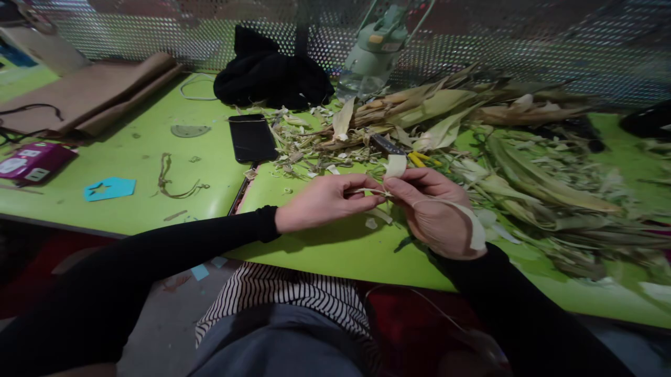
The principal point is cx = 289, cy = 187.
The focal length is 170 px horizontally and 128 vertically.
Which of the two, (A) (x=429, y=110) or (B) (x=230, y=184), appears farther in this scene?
(A) (x=429, y=110)

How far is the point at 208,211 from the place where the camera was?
0.852 feet

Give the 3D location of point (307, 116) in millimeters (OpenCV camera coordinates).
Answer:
(43, -223, 394)

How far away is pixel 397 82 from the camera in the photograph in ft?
1.609

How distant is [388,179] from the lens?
0.181m

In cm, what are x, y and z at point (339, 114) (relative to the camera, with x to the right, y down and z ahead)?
(9.9, -19.5, 33.3)

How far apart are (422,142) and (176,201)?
460 millimetres

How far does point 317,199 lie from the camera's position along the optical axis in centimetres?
17.5

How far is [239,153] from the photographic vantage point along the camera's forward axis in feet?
2.886

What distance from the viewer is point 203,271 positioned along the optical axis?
915mm

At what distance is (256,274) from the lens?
17.64 inches

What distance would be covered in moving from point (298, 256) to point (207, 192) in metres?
0.194

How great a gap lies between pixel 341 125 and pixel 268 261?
0.320 m

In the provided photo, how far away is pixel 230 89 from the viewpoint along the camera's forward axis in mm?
377

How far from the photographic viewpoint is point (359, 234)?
24.4cm

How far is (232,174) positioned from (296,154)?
12.6cm

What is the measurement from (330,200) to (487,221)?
0.275m

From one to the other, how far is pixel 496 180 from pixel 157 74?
765 millimetres

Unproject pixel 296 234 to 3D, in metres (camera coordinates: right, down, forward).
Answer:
(0.009, 0.086, 0.231)
